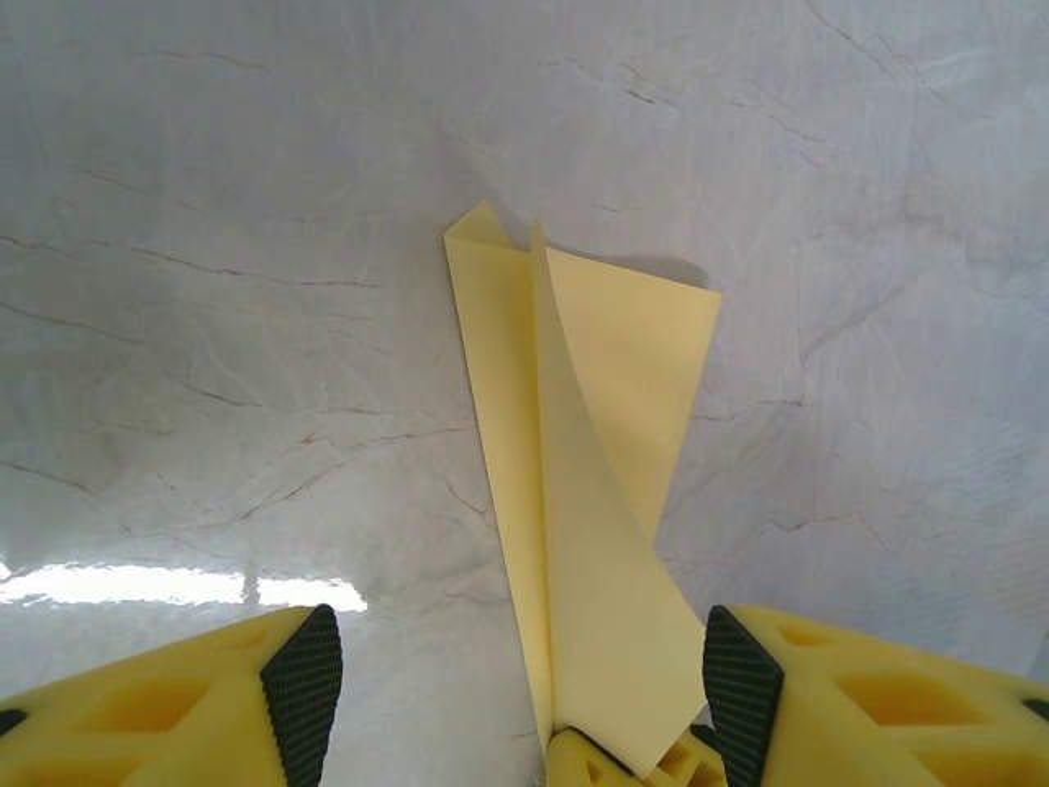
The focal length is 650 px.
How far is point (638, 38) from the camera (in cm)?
14.9
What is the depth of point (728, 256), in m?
0.187
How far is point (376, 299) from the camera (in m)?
0.130
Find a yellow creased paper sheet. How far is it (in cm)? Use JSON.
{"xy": [584, 348], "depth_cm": 16.4}
